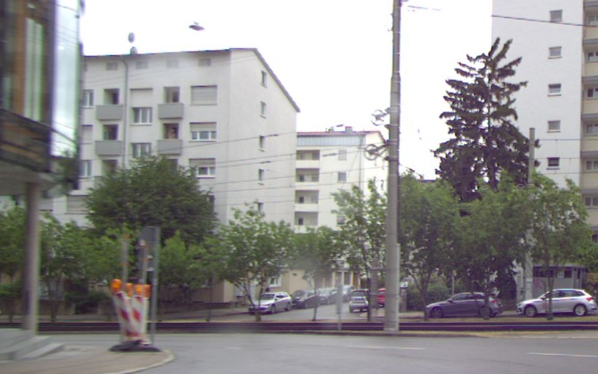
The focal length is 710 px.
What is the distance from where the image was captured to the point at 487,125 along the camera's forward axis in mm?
46568

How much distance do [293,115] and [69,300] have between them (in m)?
26.2

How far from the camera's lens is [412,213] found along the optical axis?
33.3 meters

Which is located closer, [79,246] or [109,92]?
[79,246]

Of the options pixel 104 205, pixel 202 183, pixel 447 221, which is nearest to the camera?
pixel 447 221

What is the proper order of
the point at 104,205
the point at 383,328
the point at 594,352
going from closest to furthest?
the point at 594,352 < the point at 383,328 < the point at 104,205

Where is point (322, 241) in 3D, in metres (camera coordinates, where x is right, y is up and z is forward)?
(1.21, -2.57, 34.89)

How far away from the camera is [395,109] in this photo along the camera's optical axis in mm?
24415

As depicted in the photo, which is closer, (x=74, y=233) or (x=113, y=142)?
(x=74, y=233)

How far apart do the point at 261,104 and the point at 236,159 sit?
686 centimetres

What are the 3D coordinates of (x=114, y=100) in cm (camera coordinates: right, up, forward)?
(-1426, 643, 6113)

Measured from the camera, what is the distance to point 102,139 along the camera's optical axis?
6113 cm

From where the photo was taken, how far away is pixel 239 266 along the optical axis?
37542mm

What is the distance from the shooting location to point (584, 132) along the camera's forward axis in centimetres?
5274

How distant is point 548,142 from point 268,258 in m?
26.8

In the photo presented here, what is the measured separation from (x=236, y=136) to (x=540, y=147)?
24.1 m

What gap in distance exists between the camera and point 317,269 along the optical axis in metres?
36.9

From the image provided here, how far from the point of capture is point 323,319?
28789mm

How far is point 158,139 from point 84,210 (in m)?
8.63

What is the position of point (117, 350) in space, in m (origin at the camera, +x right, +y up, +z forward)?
(-3.39, -3.02, 14.15)

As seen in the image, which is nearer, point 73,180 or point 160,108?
point 73,180

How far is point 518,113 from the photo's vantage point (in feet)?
178

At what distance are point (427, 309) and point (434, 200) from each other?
318 inches
